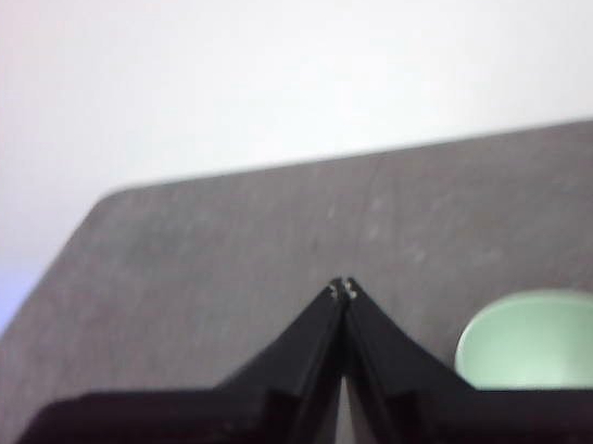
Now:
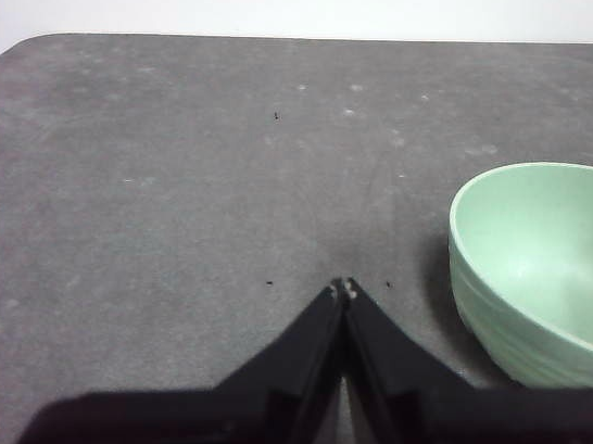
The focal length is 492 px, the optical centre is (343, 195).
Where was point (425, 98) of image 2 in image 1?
[435, 207]
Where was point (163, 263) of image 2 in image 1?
hidden
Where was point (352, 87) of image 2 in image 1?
[373, 205]
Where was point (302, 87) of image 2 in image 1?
[331, 212]
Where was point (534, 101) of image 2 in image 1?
[531, 196]
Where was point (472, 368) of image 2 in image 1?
out of view
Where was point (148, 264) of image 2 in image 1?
hidden
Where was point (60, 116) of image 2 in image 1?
[145, 276]
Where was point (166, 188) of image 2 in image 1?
[237, 335]
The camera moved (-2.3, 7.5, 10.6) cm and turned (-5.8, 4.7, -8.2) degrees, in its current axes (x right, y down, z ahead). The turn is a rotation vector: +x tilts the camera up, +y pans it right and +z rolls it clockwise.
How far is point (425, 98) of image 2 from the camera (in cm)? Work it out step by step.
Match in image 1: (435, 207)
Lens distortion: small
Without the rotation = (435, 207) rotated by (5.8, -4.7, 8.2) degrees = (395, 167)
Shift in y = 167 - 98 = 69 px
Pixels from centre = 167 - 195 = -28 px
Depth = (focal length * move down - pixels from centre * move ahead) / shift = (492 * 7.5 - (-28) * 10.6) / 69 = (3690 - (-296.8)) / 69 = 3986.8 / 69 = 57.8 cm
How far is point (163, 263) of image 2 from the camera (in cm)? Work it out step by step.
Match in image 1: hidden, so can't triangulate
Depth ≈ 31.0 cm
